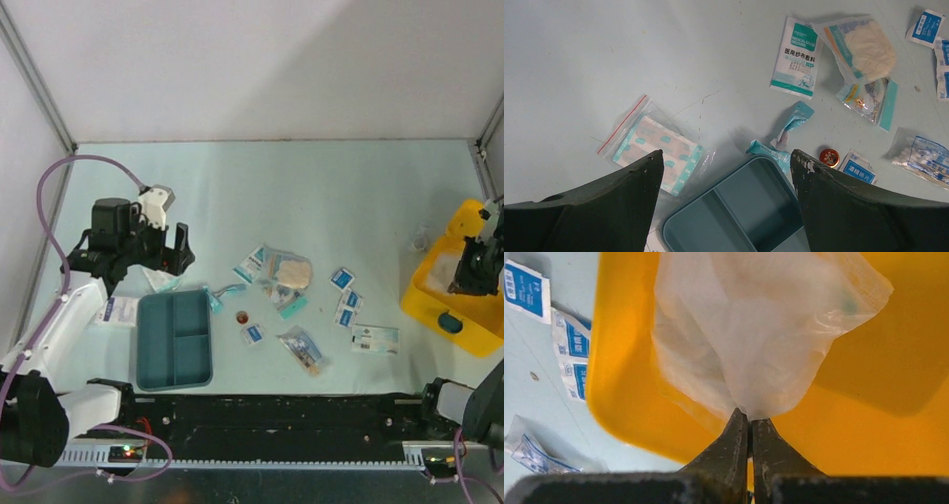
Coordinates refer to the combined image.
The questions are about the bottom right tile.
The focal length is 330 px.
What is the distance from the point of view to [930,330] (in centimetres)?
22.2

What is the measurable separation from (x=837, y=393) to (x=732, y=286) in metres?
0.165

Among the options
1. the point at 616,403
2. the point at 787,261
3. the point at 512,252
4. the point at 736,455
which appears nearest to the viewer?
the point at 736,455

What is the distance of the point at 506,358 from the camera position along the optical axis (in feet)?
1.102

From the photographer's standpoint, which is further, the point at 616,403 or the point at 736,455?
the point at 616,403

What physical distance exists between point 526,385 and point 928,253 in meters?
0.373

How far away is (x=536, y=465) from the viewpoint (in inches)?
14.80

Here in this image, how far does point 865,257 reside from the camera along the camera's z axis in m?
0.211

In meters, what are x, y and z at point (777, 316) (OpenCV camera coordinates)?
(0.021, -0.024, 0.129)

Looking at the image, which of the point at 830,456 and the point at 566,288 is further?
the point at 566,288

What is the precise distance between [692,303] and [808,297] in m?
0.048

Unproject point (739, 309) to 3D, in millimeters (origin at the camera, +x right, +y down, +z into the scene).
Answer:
(5, -27, 130)

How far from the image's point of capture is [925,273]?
20.6cm

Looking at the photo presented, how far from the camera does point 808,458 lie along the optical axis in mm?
212

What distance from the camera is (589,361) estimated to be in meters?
0.152

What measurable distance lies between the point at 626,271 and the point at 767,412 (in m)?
0.086

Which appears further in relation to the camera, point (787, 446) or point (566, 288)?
point (566, 288)

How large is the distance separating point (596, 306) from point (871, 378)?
8.00 inches

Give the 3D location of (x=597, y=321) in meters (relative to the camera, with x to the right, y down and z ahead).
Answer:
(-0.054, -0.024, 0.142)

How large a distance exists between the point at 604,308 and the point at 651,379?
0.183ft

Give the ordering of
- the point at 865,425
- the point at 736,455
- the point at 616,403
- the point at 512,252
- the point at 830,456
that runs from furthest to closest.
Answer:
the point at 512,252 → the point at 865,425 → the point at 830,456 → the point at 616,403 → the point at 736,455

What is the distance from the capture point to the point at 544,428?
370mm

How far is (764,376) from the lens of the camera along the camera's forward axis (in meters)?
0.128
